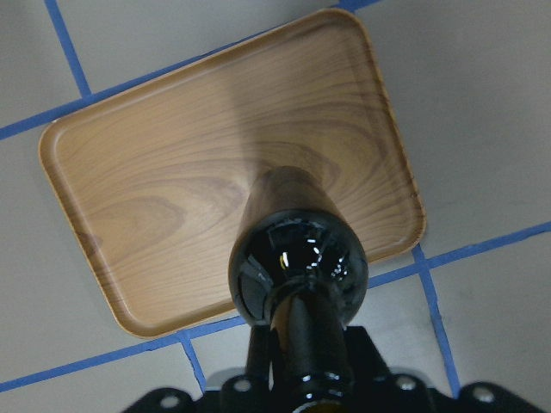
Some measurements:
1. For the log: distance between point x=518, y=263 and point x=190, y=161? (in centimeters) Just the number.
31.9
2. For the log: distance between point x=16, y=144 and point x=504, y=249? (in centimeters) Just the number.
46.3
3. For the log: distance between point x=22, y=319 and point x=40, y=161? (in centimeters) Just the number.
16.7
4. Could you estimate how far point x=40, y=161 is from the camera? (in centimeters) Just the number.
36.1
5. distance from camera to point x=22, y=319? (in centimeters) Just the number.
40.3
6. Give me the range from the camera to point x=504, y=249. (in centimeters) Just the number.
36.9
